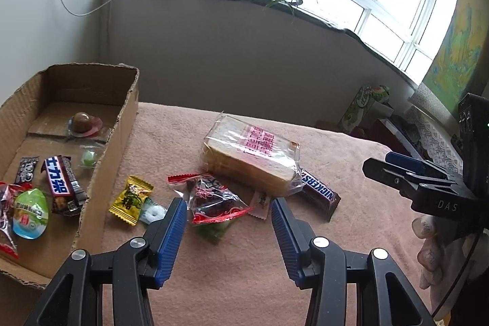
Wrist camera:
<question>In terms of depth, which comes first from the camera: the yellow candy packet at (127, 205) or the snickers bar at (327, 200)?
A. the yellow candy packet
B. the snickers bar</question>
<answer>A</answer>
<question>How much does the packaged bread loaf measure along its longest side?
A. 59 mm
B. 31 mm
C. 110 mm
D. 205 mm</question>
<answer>C</answer>
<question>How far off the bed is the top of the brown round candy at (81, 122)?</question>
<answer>27 mm</answer>
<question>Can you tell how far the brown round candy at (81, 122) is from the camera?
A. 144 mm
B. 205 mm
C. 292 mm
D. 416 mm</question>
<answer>B</answer>
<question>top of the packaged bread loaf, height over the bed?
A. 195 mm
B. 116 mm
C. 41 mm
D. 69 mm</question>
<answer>C</answer>
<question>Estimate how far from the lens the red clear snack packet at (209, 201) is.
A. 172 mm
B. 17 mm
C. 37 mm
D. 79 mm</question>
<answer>A</answer>
